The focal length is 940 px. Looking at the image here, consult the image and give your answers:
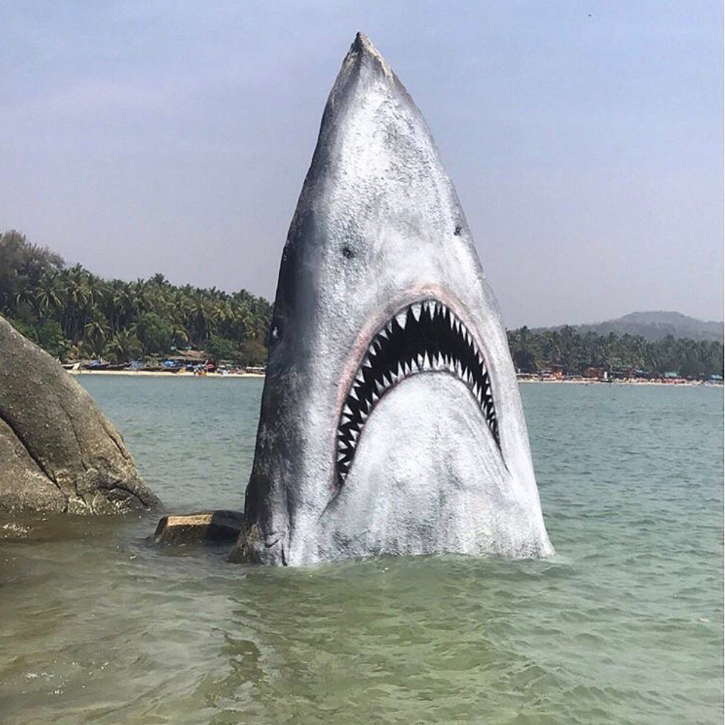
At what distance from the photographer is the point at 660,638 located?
4656 mm

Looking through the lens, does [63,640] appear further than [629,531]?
No

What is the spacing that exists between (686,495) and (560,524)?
4.44m

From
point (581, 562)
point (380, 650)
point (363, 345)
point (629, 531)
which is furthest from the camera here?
point (629, 531)

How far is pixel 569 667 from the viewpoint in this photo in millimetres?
4066

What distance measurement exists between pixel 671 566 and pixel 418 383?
2.82 metres

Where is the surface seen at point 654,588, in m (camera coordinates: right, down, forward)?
(1.81, 1.40, 5.81)

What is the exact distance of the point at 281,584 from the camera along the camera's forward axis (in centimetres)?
496

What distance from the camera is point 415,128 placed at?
16.8 ft

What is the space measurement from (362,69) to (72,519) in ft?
15.2

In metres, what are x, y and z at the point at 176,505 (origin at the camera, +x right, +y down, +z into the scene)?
(-1.90, 1.46, 9.59)

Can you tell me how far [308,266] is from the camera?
496cm

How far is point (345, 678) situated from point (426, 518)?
1.47 meters

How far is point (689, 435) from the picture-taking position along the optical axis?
1262 inches

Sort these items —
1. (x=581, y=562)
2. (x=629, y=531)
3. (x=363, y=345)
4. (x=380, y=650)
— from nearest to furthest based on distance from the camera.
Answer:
(x=380, y=650)
(x=363, y=345)
(x=581, y=562)
(x=629, y=531)

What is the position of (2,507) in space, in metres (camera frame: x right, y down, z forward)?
(-2.95, 1.19, 7.68)

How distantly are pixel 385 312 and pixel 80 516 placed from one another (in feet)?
14.0

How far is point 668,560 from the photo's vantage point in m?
6.88

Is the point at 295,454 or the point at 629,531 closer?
the point at 295,454

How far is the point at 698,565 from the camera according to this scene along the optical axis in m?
6.80

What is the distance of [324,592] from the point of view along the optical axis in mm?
4945

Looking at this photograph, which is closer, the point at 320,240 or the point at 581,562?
the point at 320,240

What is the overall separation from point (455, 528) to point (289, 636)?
1189 mm
